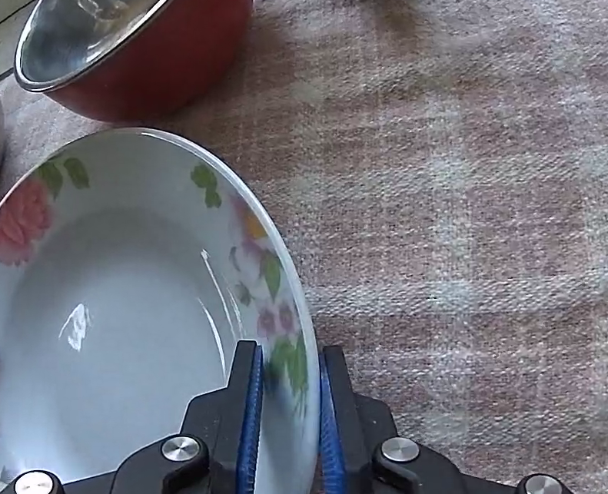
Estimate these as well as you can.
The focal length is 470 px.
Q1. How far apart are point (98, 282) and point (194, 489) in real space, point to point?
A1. 0.125m

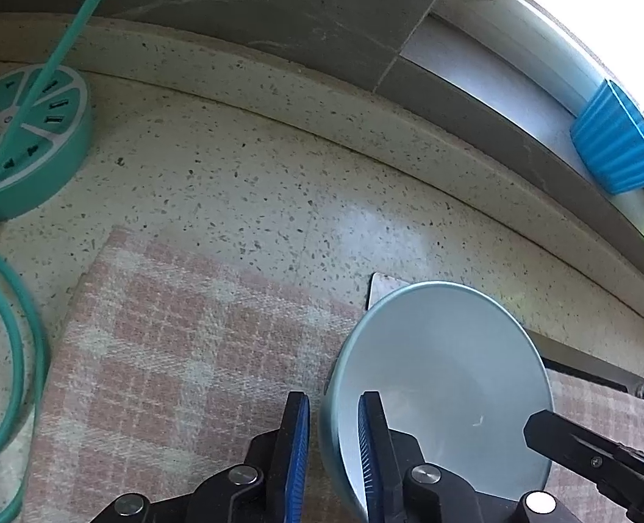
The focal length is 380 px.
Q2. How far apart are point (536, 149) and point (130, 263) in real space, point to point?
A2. 0.283m

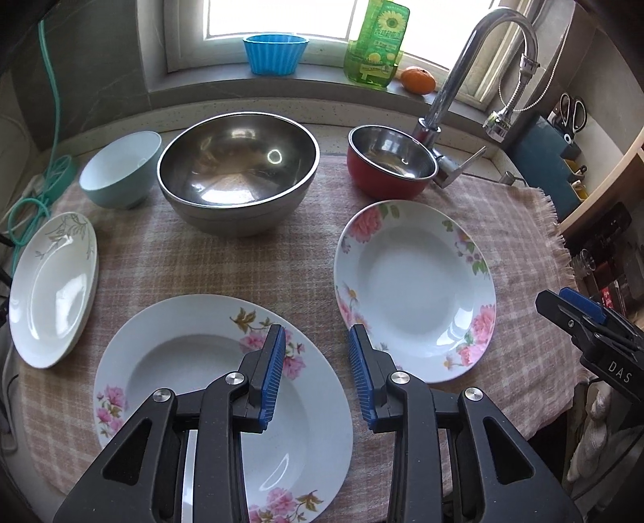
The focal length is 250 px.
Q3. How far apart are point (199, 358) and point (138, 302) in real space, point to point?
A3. 0.083m

